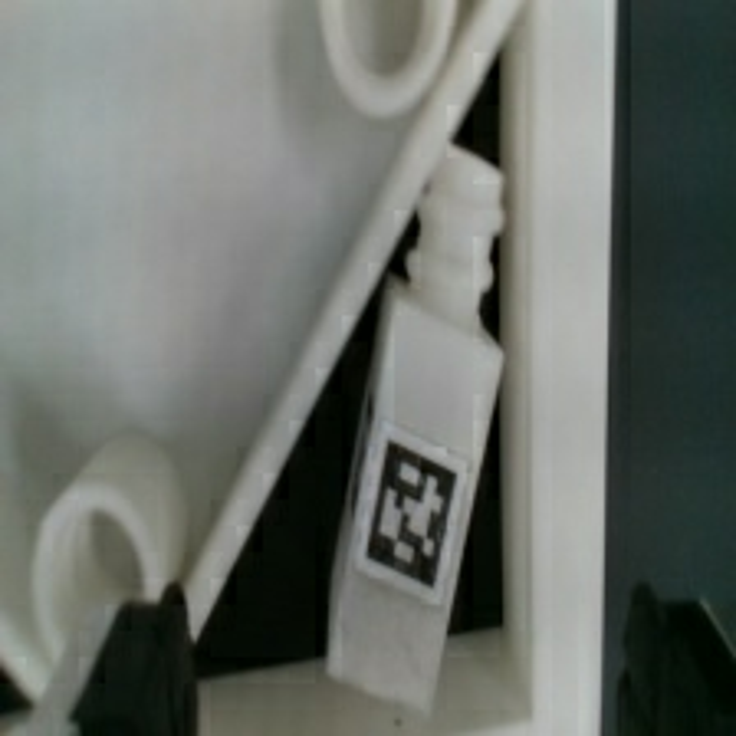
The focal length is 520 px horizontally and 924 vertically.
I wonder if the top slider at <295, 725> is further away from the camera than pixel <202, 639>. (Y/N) I don't see any top slider in this image.
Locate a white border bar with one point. <566, 330>
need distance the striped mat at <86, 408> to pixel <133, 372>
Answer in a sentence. I can't see the striped mat here.
